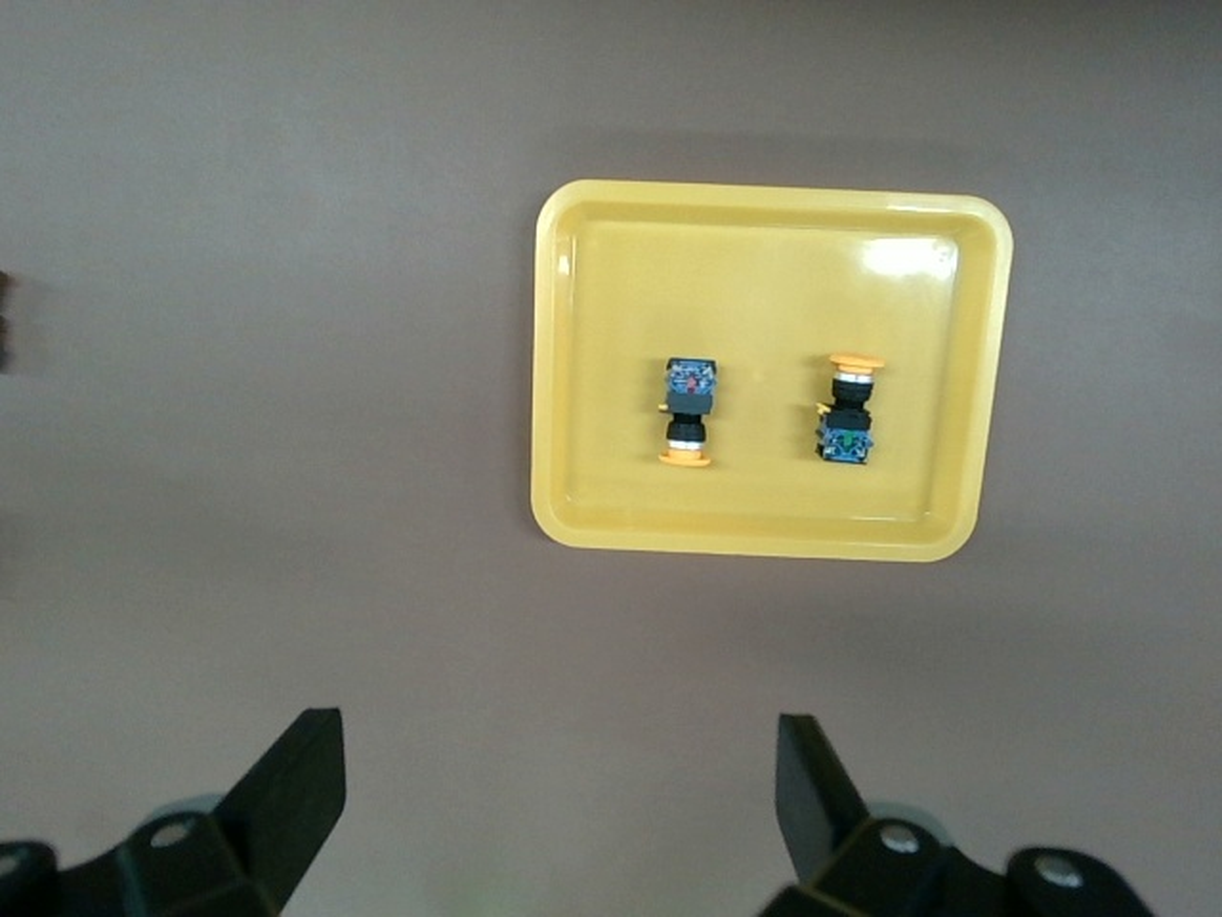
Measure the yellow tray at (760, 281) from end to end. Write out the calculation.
Physical span ≈ 33.1 cm
Endpoints: (535, 362), (993, 380)
Span in pixels = √((993 − 535)² + (380 − 362)²) = 458 px
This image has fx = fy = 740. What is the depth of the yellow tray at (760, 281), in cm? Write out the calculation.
Depth = focal length × physical span ÷ span in pixels = 740 × 33.1 ÷ 458 = 53.5 cm
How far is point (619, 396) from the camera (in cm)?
56.6
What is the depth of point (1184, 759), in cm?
60.6
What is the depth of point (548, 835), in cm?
63.3
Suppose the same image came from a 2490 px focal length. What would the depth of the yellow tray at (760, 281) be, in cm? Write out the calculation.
Depth = focal length × physical span ÷ span in pixels = 2490 × 33.1 ÷ 458 = 180.0 cm
